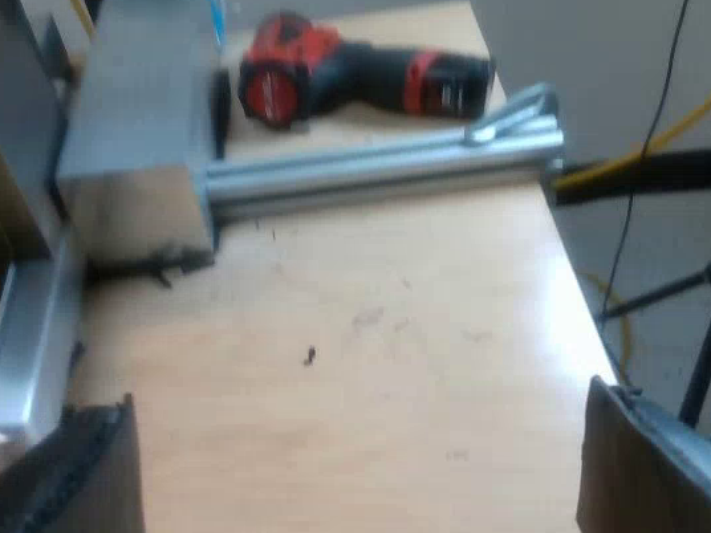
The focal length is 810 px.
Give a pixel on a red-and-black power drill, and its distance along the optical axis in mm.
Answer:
(357, 76), 642 mm

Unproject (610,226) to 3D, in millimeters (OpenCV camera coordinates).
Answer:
(532, -84, 1699)

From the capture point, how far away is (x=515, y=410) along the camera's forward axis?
431mm

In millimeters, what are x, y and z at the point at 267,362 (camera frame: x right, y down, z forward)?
(-52, 57, 473)

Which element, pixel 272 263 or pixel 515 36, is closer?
pixel 272 263

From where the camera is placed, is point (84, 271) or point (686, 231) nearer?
point (84, 271)

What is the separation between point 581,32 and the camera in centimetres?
139.7

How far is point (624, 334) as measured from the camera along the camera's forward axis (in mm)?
1479

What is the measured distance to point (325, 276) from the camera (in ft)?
1.72

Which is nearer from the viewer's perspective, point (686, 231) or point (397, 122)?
point (397, 122)

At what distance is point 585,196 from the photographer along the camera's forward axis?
175.7 cm

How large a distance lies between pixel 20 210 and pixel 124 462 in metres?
0.39

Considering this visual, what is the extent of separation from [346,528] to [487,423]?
0.09 meters

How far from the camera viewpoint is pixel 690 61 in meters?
1.45

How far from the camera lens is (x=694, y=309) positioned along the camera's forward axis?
150.4 cm

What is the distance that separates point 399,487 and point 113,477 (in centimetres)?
32.3

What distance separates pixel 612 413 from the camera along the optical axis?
0.10 metres

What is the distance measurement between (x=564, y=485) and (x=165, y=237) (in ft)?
0.95
